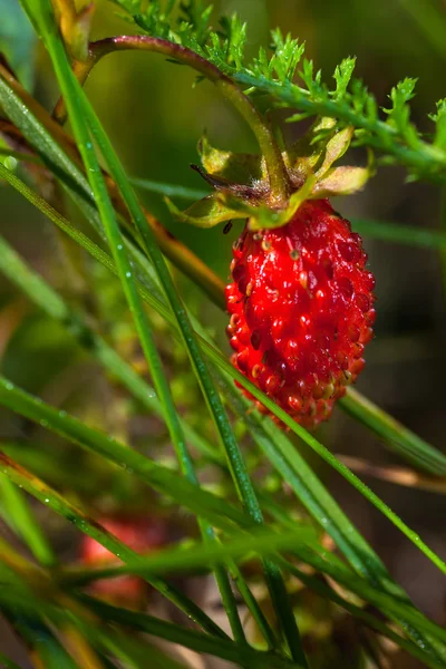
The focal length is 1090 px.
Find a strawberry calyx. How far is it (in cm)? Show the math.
Pixel: (255, 187)
Endpoints: (171, 207), (369, 154)
Span in pixels = √((369 - 171)² + (207 - 154)²) = 205 px
Real span ≈ 1.4 cm
Distance from the camera = focal length × real span / span in pixels = 1090 × 1.4 / 205 = 7.4 cm
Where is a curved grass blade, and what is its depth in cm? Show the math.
Pixel: (165, 281)
Endpoints: (31, 0), (303, 665)
Span in pixels = √((303 - 31)² + (665 - 0)²) = 718 px
Real span ≈ 4.6 cm
Distance from the camera = focal length × real span / span in pixels = 1090 × 4.6 / 718 = 7.0 cm
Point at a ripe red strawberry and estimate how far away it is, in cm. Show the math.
Pixel: (302, 311)
Endpoints: (300, 423), (304, 202)
Span in pixels = √((304 - 300)² + (423 - 202)²) = 221 px
Real span ≈ 1.5 cm
Distance from the camera = focal length × real span / span in pixels = 1090 × 1.5 / 221 = 7.4 cm
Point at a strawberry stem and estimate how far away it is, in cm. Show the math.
Pixel: (216, 79)
Endpoints: (103, 39), (288, 177)
Span in pixels = √((288 - 103)² + (177 - 39)²) = 231 px
Real span ≈ 1.5 cm
Distance from the camera = focal length × real span / span in pixels = 1090 × 1.5 / 231 = 7.1 cm
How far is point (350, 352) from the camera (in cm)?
7.4
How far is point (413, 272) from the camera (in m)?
0.155
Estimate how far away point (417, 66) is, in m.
0.145
